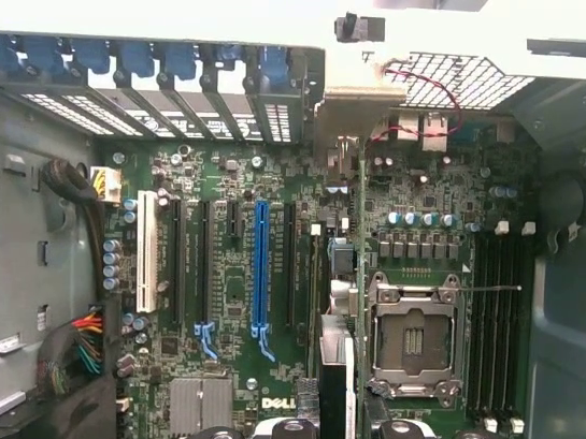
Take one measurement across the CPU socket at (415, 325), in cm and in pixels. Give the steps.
True size: about 8.4 cm
Edge pixels: (413, 396), (417, 286)
Size in pixels = sqrt((417 - 413)^2 + (396 - 286)^2) = 110 px
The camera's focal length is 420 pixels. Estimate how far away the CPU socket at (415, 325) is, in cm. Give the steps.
Distance = focal length * true size / size in pixels = 420 * 8.4 / 110 = 32.1 cm
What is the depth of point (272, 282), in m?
0.312
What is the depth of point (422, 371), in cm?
31.8
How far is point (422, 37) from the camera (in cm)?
16.2
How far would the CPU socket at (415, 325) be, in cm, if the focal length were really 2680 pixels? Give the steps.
Distance = focal length * true size / size in pixels = 2680 * 8.4 / 110 = 204.7 cm
